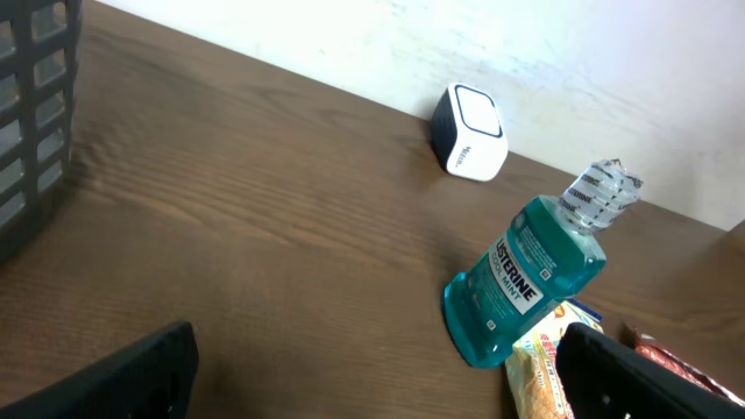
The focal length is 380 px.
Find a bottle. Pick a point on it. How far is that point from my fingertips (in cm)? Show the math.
Where the fingertips would meet: at (371, 344), depth ≈ 9.5 cm
Bottle: at (544, 260), depth ≈ 24.2 cm
Forward = object depth - fingertip depth = 24.2 - 9.5 = 14.7 cm
Right of the fingertips ≈ 10.9 cm
Down from the fingertips ≈ -0.2 cm
Straight-line distance = √(forward² + right² + down²) = √(14.7² + 10.9² + (-0.2)²) = 18.3 cm
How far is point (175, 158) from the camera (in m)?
0.337
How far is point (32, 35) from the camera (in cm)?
15.5
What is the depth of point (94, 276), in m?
0.235
